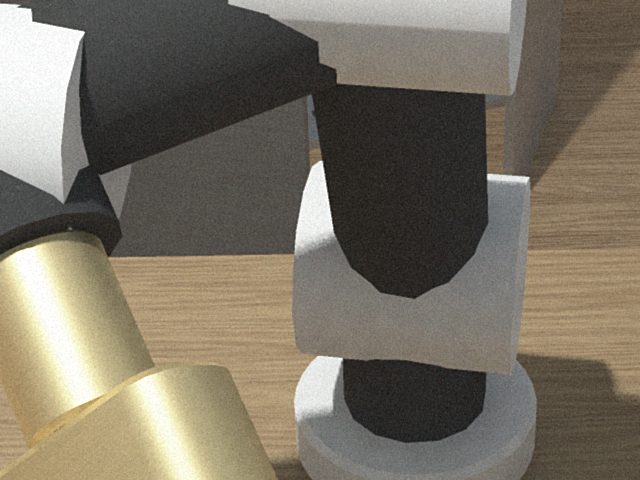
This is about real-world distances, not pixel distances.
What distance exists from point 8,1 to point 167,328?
0.70 meters

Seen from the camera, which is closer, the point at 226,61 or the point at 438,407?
the point at 226,61

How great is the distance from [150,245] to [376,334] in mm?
960

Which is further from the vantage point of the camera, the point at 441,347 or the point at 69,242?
the point at 441,347

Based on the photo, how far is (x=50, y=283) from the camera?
0.68 meters

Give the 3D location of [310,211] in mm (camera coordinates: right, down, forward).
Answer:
(-5, -15, 887)

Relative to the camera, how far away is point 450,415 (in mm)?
939

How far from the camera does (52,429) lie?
26.37 inches

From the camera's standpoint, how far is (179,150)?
68.57 inches

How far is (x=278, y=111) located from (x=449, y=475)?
2.636 feet

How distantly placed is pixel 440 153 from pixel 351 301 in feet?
0.43

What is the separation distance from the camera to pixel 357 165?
0.79 meters

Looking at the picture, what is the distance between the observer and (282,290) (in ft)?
3.65

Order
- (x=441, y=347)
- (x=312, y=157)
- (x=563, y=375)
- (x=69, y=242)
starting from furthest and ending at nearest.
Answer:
1. (x=312, y=157)
2. (x=563, y=375)
3. (x=441, y=347)
4. (x=69, y=242)

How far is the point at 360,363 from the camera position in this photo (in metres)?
0.93

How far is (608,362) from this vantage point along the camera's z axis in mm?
1046

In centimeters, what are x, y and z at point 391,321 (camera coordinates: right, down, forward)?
(3.6, 4.1, 88.1)

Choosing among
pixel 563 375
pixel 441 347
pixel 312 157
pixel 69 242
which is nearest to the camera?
pixel 69 242

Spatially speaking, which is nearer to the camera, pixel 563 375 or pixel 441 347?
pixel 441 347

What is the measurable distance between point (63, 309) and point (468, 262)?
257mm

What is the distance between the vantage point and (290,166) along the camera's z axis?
171.7cm

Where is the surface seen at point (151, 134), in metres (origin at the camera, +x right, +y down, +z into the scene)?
(-0.069, -0.043, 0.714)

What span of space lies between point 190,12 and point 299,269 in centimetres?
21.9
